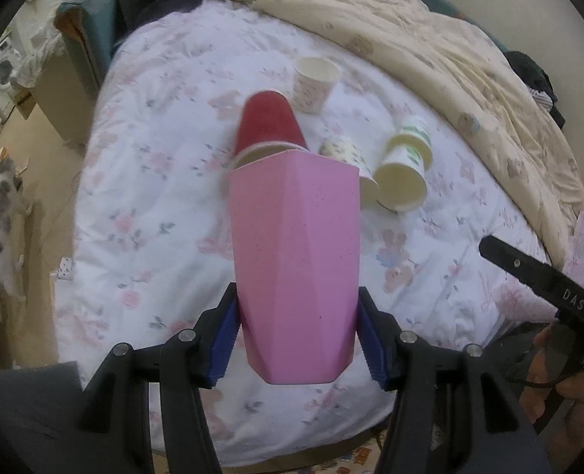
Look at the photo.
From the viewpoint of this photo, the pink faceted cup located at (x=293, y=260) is 87 mm away.
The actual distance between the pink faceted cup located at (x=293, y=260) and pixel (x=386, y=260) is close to 209 mm.
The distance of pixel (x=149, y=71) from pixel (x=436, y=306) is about 586 mm.
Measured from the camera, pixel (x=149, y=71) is 291 mm away.
